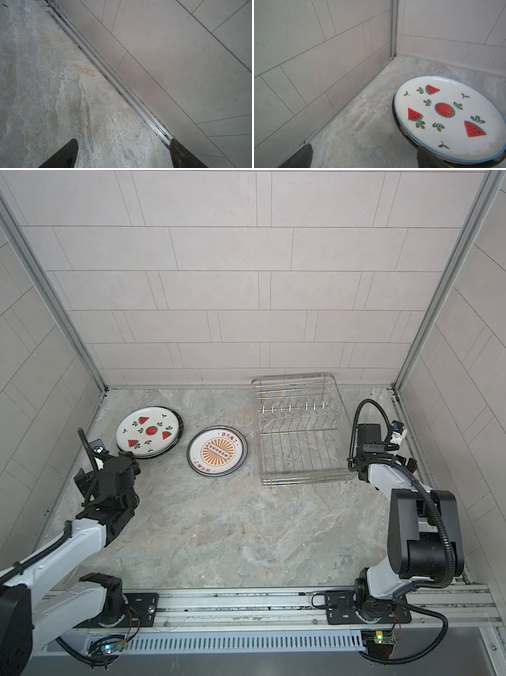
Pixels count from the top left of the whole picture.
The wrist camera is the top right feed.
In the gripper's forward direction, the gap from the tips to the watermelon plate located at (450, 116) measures 0.125 m.
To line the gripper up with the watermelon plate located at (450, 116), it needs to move 0.190 m to the right.
